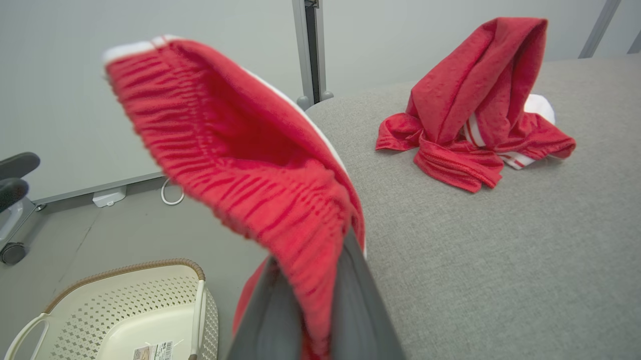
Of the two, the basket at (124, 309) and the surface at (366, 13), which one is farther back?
the surface at (366, 13)
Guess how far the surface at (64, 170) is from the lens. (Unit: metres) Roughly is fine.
~0.71 m
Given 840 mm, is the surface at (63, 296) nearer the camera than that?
yes
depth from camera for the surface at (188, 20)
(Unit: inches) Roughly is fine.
~22 in
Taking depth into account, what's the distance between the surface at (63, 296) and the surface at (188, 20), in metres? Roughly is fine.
~0.63 m
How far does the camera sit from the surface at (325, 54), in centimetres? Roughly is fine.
~70 cm
